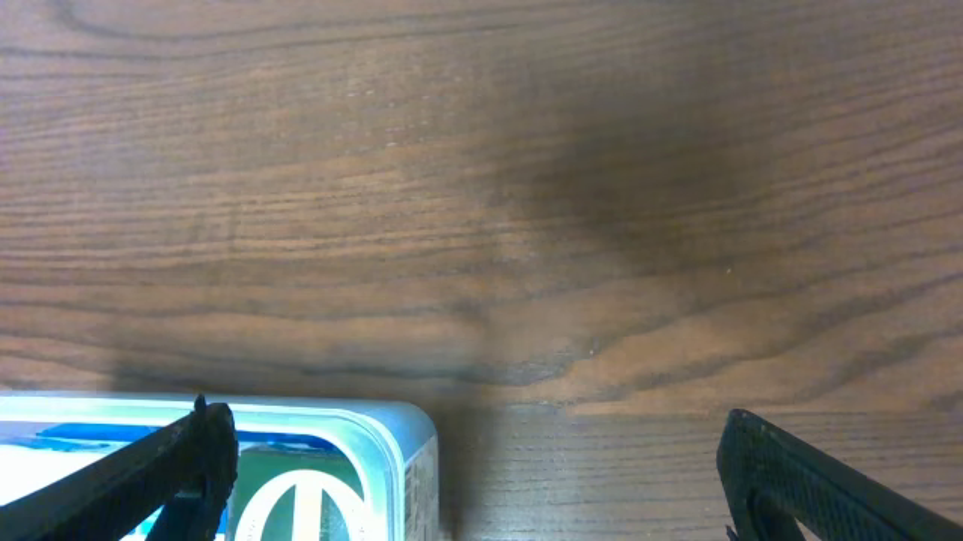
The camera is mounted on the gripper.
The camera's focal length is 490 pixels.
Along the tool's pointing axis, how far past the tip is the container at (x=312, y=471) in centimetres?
5.4 cm

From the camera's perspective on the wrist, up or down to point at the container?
Down

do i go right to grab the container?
No

